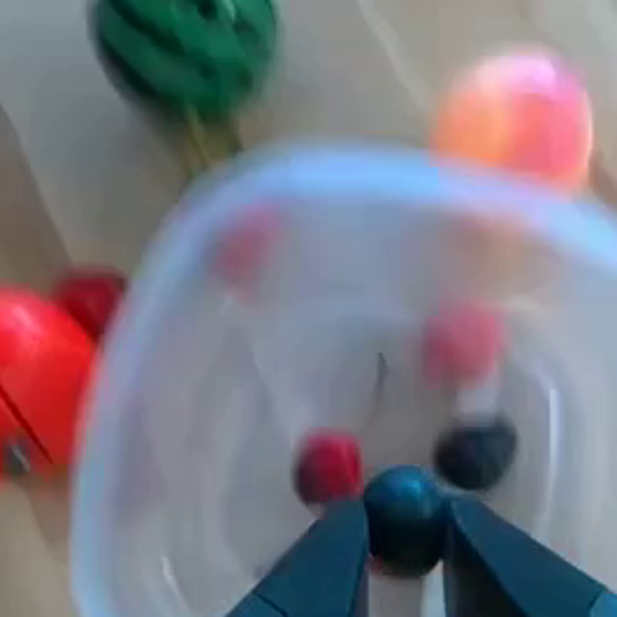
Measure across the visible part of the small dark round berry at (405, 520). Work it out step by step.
True size ≈ 1.6 cm
Opposite edges: (405, 467), (405, 576)
Size in the image = 576 - 467 = 109 px
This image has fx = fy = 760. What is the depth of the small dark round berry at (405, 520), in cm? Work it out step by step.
Distance = focal length × true size / size in the image = 760 × 1.6 / 109 = 11.2 cm
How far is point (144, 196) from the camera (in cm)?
27.0
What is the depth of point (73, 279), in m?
0.247
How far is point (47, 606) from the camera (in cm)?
24.5
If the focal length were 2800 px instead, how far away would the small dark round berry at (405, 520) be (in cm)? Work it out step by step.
Distance = focal length × true size / size in the image = 2800 × 1.6 / 109 = 41.1 cm
